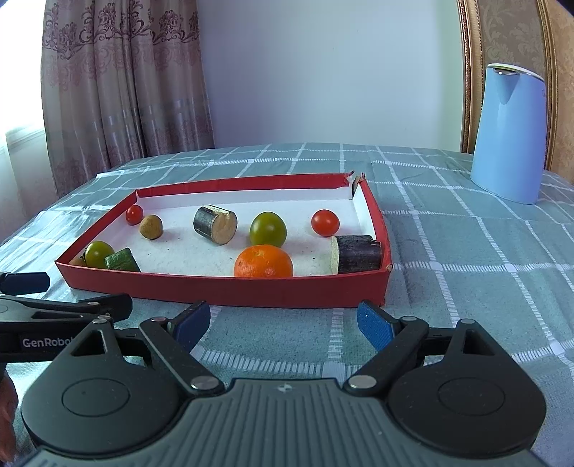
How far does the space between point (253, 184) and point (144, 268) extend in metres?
0.177

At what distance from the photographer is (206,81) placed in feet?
4.070

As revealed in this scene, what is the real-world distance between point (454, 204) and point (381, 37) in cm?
92.1

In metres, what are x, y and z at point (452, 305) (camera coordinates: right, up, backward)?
(0.133, -0.052, -0.180)

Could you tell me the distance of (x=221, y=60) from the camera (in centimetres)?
114.1

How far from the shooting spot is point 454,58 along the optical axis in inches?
27.90

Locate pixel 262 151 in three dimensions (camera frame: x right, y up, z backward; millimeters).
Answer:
(-55, 214, -623)

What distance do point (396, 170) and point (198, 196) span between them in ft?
1.134

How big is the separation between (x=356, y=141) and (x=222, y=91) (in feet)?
2.450

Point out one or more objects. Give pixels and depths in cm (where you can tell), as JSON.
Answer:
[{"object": "light blue kettle", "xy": [509, 131]}, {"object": "red tray", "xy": [222, 291], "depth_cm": 18.8}]

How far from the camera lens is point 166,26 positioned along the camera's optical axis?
3.006ft

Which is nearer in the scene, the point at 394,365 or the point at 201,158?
the point at 394,365

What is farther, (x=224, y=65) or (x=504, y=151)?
(x=224, y=65)

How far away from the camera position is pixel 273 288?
18.2 centimetres

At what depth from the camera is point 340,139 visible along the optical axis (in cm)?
113.2

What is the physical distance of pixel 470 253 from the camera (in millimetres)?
232

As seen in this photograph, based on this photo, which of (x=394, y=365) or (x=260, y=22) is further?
(x=260, y=22)

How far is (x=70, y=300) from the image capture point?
0.684 feet
